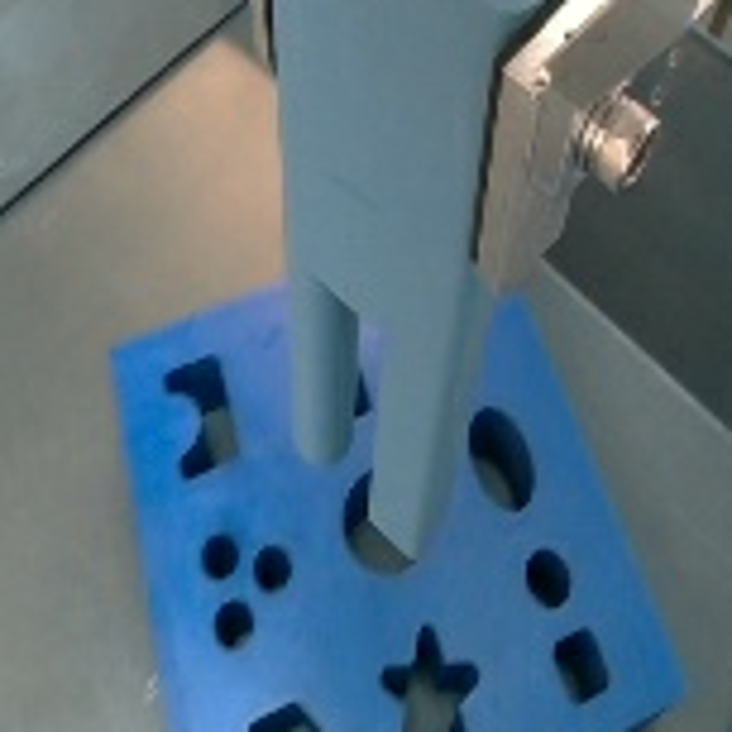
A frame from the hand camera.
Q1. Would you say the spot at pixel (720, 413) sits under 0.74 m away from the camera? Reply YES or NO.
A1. YES

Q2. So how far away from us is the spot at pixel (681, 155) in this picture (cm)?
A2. 40.6

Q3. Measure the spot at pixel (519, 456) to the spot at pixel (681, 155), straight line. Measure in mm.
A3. 154

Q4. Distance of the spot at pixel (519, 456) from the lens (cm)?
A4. 41.5

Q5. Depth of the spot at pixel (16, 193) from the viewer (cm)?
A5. 51.3

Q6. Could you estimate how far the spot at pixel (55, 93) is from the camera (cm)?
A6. 51.9

